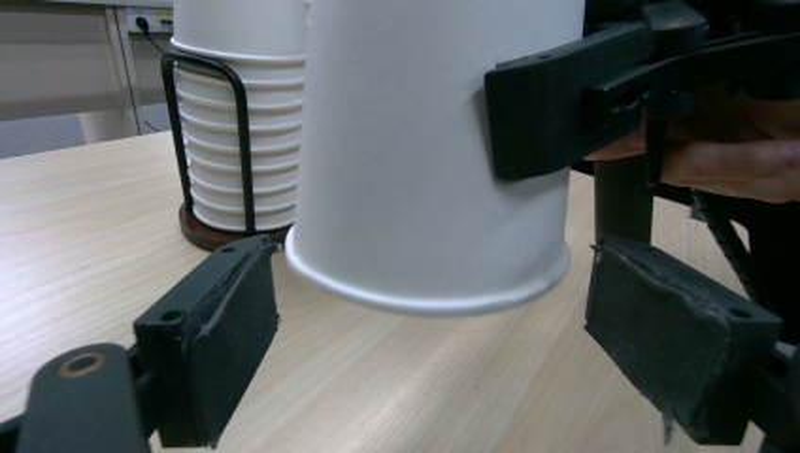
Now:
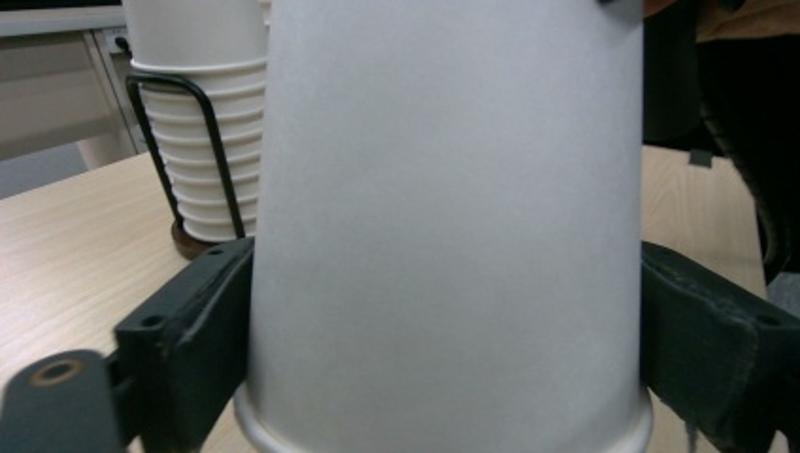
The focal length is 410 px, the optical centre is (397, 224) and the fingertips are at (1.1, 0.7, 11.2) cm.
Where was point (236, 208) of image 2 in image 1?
[251, 199]
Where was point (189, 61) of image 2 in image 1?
[230, 47]
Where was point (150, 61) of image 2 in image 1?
[190, 41]
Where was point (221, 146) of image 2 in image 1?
[248, 135]
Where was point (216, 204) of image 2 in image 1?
[230, 192]
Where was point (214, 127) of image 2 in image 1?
[244, 115]
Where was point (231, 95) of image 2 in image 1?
[265, 86]
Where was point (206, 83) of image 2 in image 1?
[243, 72]
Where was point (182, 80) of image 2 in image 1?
[220, 64]
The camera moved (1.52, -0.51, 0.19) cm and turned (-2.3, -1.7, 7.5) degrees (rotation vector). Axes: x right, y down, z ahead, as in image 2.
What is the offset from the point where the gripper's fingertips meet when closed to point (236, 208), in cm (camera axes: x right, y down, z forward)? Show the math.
In image 1: (251, 199)
Lens distortion: small
With the camera's turn undone = (251, 199) rotated by (2.3, 1.7, -7.5) degrees = (261, 201)
Shift in x = 261 - 236 = 25 px
Pixels from centre = 261 - 397 = -136 px
Depth = (focal length · move right - pixels from centre · move ahead) / shift = (410 · 1.52 - (-136) · 0.19) / 25 = (623.2 - (-25.84)) / 25 = 649.04 / 25 = 26.0 cm
Right of the camera = (x - centre x) · depth / focal length = (236 - 397) · 26.0 / 410 = -10.2 cm
Down from the camera = (y - centre y) · depth / focal length = (208 - 224) · 26.0 / 410 = -1.0 cm
Offset = (right, down, depth) - fingertips = (-10.2, -1.0, 26.0) - (1.1, 0.7, 11.2) = (-11.3, -1.7, 14.8) cm
Between the fingers? no
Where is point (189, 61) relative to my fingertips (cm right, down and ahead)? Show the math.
In image 1: (230, 47)
Lens distortion: small
With the camera's turn undone = (230, 47) rotated by (2.3, 1.7, -7.5) degrees = (219, 52)
Shift in x = 219 - 189 = 30 px
Pixels from centre = 219 - 397 = -178 px
Depth = (focal length · move right - pixels from centre · move ahead) / shift = (410 · 1.52 - (-178) · 0.19) / 30 = (623.2 - (-33.82)) / 30 = 657.02 / 30 = 21.9 cm
Right of the camera = (x - centre x) · depth / focal length = (189 - 397) · 21.9 / 410 = -11.1 cm
Down from the camera = (y - centre y) · depth / focal length = (61 - 224) · 21.9 / 410 = -8.7 cm
Offset = (right, down, depth) - fingertips = (-11.1, -8.7, 21.9) - (1.1, 0.7, 11.2) = (-12.2, -9.4, 10.7) cm
Between the fingers? no
